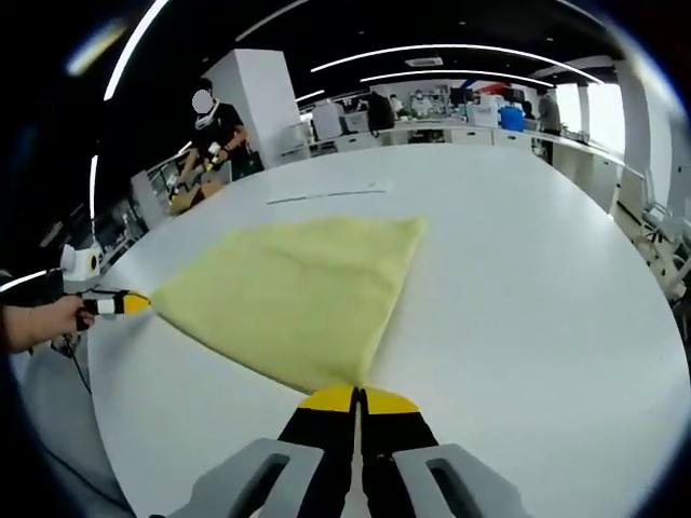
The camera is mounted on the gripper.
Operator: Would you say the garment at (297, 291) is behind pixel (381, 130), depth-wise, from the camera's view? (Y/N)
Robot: N
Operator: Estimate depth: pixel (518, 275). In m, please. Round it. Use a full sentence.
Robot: Seen from the camera, pixel (518, 275) lies at a depth of 0.16 m.
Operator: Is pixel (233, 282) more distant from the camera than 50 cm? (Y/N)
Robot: N
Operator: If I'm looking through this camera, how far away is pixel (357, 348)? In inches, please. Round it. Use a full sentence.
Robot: The distance between the lens and pixel (357, 348) is 6 in.
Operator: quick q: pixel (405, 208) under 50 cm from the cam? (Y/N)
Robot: Y
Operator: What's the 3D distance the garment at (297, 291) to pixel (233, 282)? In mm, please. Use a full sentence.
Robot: distance from the garment at (297, 291) to pixel (233, 282) is roughly 96 mm
